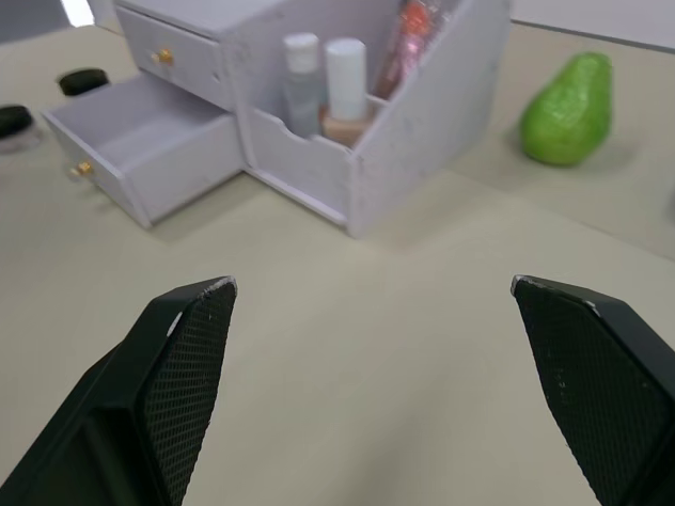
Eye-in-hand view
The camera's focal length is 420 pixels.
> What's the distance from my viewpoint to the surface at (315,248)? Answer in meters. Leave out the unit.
0.299
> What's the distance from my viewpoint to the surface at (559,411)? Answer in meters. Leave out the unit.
0.083
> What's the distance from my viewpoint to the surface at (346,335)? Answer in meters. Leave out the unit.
0.246
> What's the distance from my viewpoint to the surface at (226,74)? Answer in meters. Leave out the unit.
0.297
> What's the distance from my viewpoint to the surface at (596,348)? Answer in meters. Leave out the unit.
0.071
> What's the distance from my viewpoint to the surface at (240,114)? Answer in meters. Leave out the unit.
0.318
